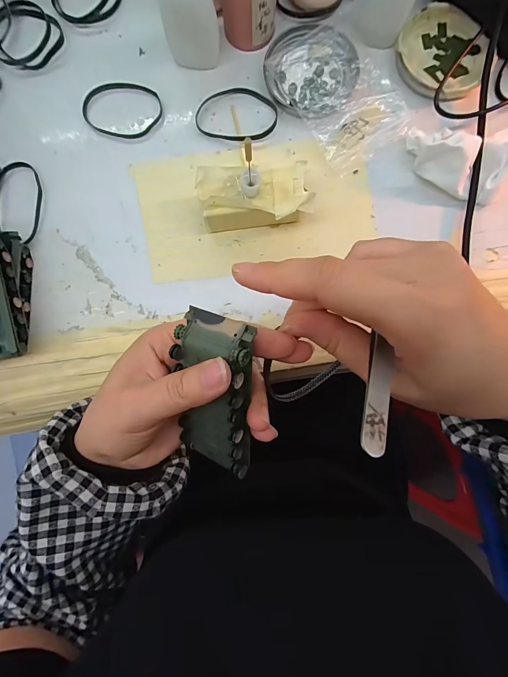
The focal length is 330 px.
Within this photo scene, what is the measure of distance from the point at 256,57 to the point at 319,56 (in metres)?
0.054

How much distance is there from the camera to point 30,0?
0.942ft

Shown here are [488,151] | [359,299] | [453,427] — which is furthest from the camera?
[488,151]

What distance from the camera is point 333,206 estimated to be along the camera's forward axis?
0.277m

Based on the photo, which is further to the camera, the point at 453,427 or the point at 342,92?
the point at 342,92

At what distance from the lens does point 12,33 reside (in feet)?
0.955

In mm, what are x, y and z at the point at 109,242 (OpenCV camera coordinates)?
(-123, -82, 279)

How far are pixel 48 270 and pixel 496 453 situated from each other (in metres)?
0.341

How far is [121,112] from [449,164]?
278 millimetres

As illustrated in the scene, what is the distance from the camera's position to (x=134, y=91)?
28.5 cm

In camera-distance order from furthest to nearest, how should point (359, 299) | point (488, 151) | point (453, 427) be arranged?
point (488, 151) → point (453, 427) → point (359, 299)

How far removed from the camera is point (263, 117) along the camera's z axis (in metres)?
0.284

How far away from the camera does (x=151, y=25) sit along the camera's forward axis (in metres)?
0.292

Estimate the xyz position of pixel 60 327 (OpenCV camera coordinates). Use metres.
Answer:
(-0.163, -0.009, 0.274)

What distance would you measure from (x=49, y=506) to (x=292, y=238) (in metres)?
0.258

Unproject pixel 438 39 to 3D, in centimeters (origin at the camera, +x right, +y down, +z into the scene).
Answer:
(16.1, -26.2, 28.5)

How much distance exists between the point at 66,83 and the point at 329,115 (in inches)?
9.12

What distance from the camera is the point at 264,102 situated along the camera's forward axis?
28.3cm

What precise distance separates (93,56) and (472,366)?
38.3 cm

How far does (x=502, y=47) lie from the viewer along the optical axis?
271 millimetres

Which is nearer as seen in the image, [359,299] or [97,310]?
[359,299]

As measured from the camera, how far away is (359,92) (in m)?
0.273

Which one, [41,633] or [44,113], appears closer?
[41,633]
